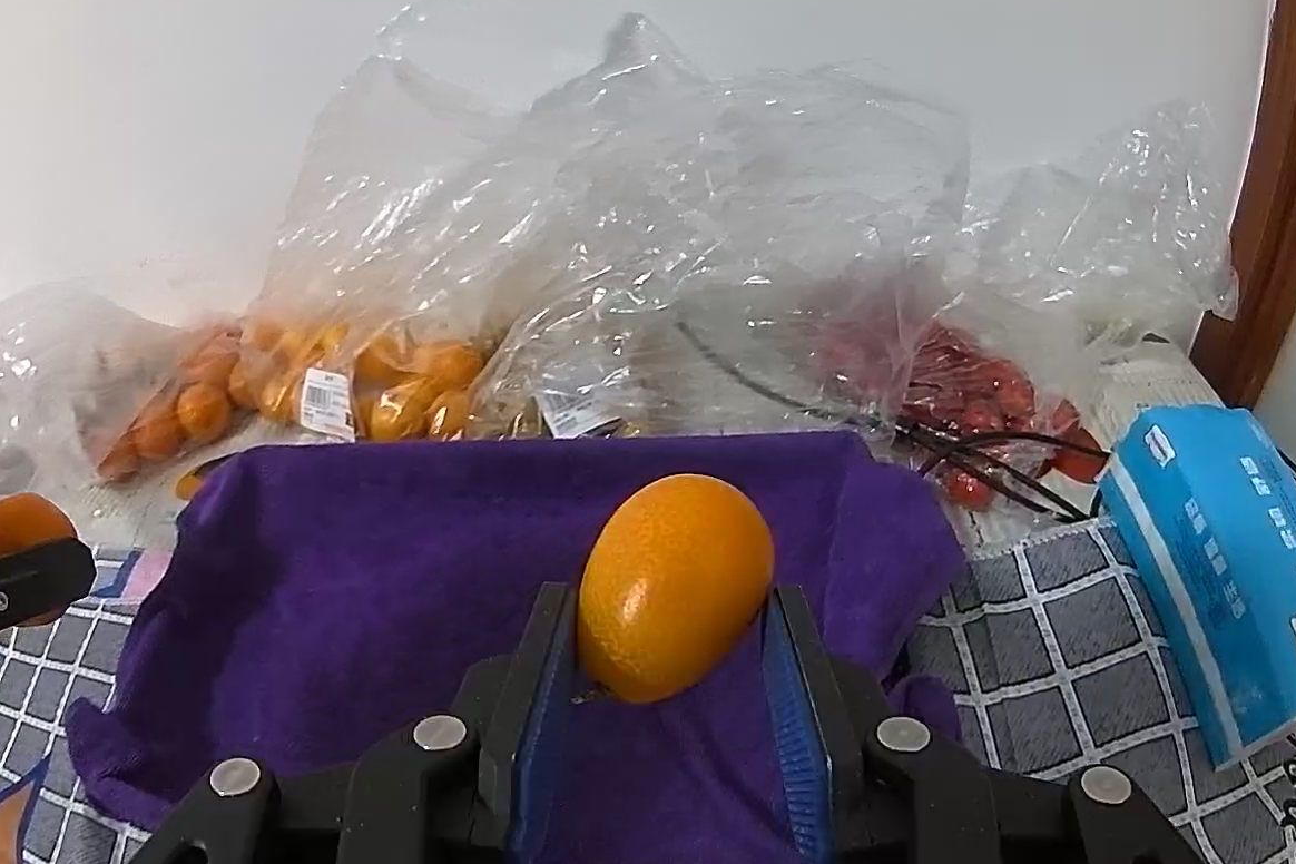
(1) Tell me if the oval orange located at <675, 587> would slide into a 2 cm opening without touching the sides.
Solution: Nope
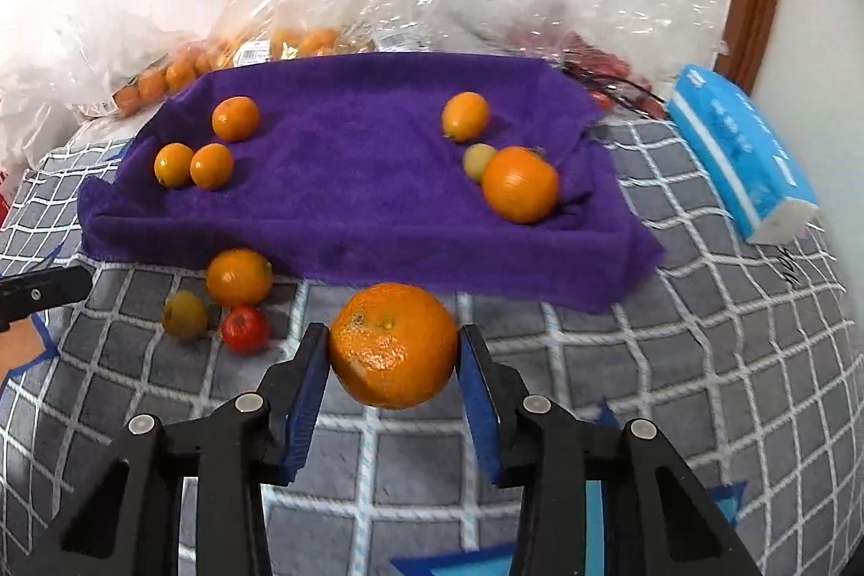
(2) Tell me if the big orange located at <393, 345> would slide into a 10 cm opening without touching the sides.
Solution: Yep
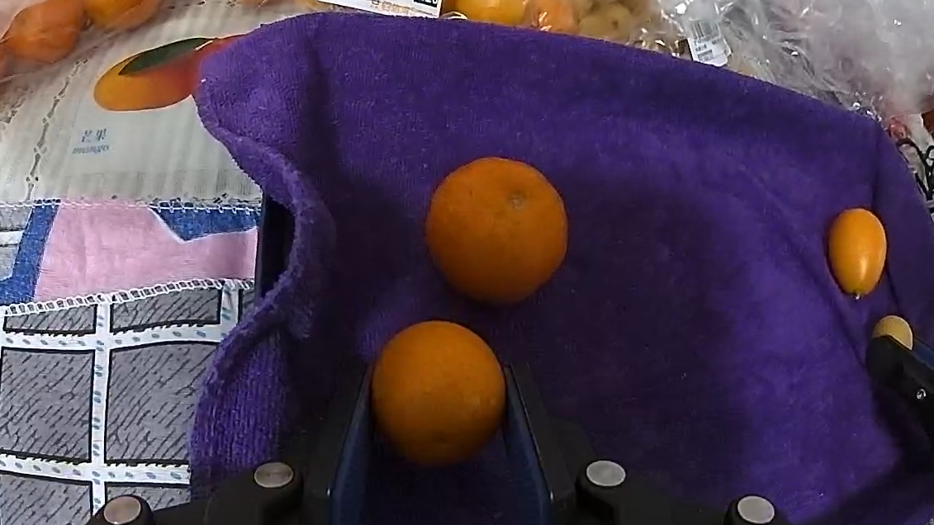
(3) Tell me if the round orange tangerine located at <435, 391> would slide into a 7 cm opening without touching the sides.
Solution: Yep
